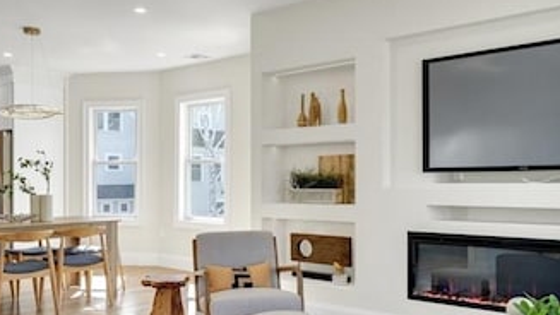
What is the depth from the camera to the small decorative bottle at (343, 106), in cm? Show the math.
Edges: (342, 87), (342, 124)
Real size parallel to the image plane ≈ 30.2 cm
Size in pixels = 124 − 87 = 37 px
Focal length ≈ 600 px
Distance from the camera = focal length × real size ÷ size in pixels = 600 × 30.2 ÷ 37 = 489.7 cm
